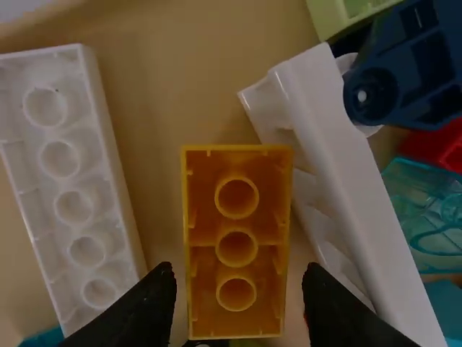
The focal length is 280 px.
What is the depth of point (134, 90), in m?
0.097
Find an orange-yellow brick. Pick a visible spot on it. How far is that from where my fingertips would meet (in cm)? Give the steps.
Where the fingertips would meet: at (238, 278), depth ≈ 9.5 cm
Orange-yellow brick: at (237, 249), depth ≈ 8.7 cm
Forward = object depth - fingertip depth = 8.7 - 9.5 = -0.8 cm
Right of the fingertips ≈ 0.0 cm
Down from the fingertips ≈ -1.2 cm
Total distance = sqrt(forward^2 + right^2 + down^2) = sqrt((-0.8)^2 + 0.0^2 + (-1.2)^2) = 1.4 cm
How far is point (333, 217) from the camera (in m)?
0.072
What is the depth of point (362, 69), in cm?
6.9
